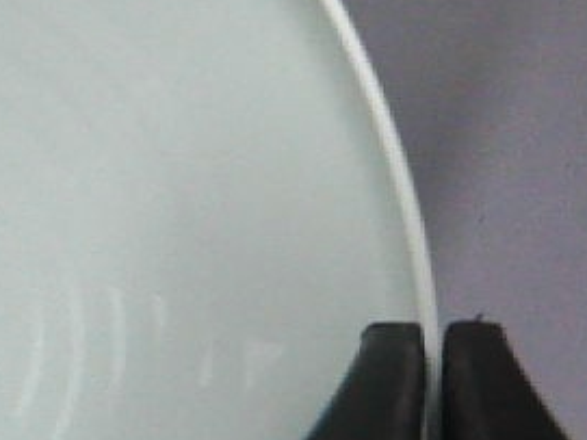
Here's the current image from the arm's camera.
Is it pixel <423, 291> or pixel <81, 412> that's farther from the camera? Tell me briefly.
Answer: The farther one is pixel <81, 412>.
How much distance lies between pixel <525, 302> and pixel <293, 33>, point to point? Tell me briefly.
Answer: Estimated: 127.6 cm.
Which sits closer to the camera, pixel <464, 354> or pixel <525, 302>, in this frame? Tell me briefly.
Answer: Pixel <464, 354> is closer.
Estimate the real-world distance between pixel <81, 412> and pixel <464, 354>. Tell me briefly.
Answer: Around 7.5 cm.
